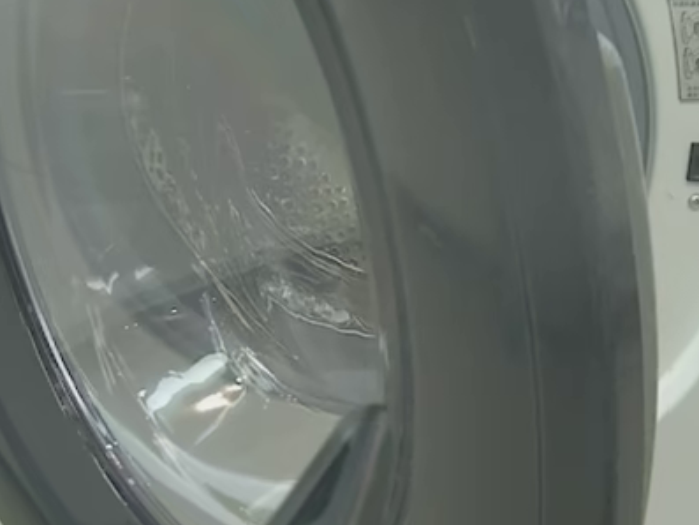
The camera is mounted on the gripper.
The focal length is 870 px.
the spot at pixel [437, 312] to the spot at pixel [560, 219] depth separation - 2.4 cm.
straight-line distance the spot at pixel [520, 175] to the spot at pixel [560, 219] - 1.0 cm.
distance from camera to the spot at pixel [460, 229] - 15.0 cm.
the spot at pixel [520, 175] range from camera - 13.8 cm.
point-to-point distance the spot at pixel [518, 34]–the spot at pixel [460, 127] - 1.8 cm.
